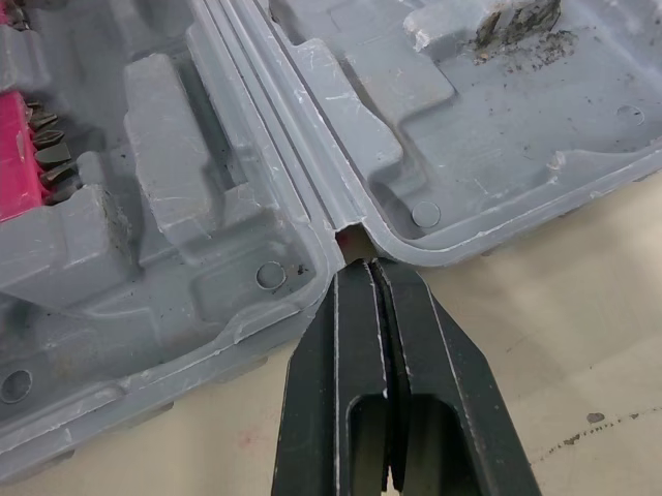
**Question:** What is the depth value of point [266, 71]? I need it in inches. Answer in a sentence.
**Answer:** I'd say 4.3 in.

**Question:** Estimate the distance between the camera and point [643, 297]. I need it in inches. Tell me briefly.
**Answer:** 4.4 in or so.

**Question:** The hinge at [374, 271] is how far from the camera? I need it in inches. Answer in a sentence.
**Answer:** The camera is 3.5 in from the hinge at [374, 271].

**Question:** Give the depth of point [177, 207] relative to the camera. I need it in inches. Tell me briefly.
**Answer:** Approximately 3.9 in.

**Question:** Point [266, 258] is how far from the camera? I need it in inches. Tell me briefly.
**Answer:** 4.3 in.

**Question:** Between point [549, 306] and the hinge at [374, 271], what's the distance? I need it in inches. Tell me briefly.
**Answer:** Somewhere around 2.2 in.

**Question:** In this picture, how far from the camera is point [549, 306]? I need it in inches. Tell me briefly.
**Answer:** 4.4 in, roughly.

